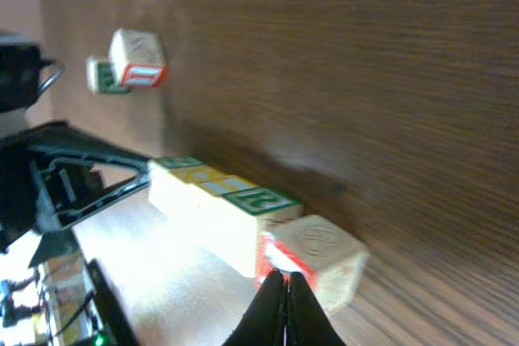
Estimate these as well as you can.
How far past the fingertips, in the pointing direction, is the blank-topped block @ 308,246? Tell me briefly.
Approximately 2.5 cm.

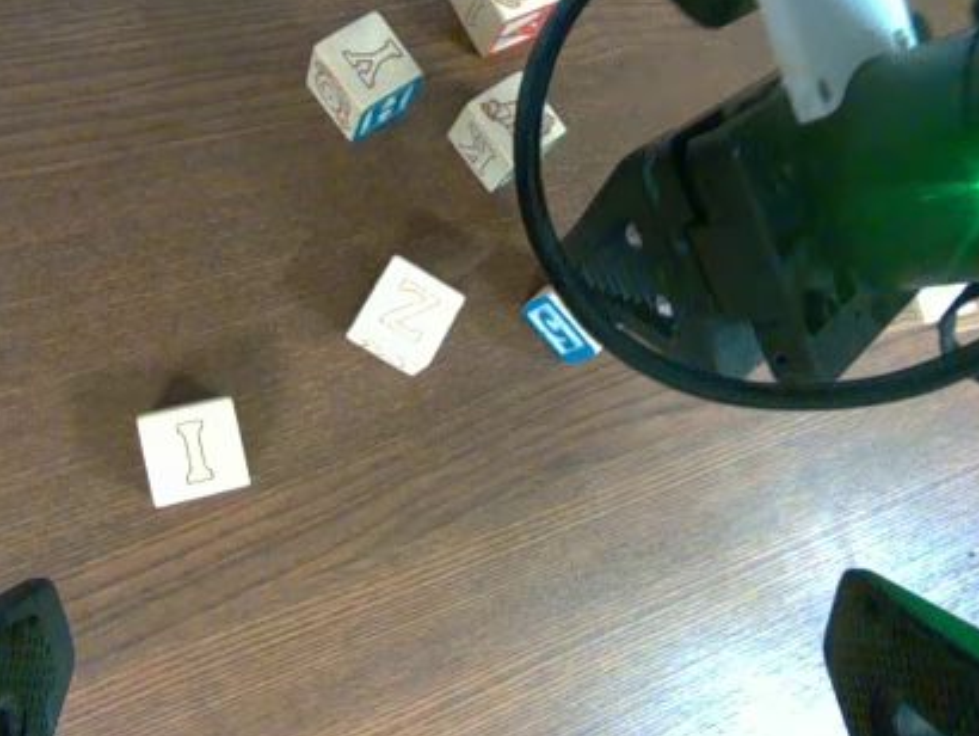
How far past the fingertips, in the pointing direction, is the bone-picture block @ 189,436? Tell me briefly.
Approximately 14.0 cm.

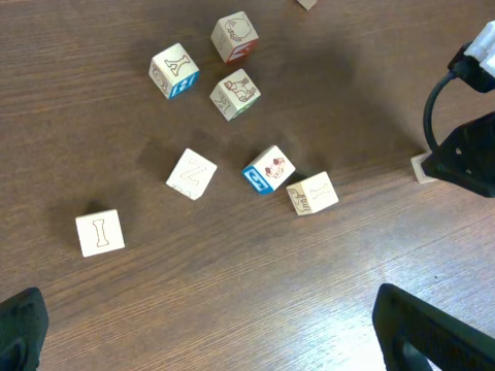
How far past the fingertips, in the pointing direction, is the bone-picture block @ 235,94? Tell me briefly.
Approximately 23.4 cm.

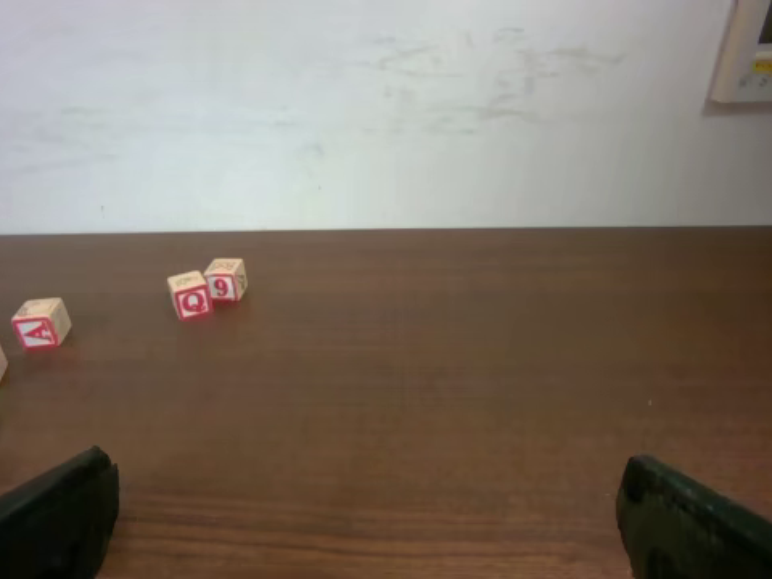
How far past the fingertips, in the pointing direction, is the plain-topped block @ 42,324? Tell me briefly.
Approximately 29.7 cm.

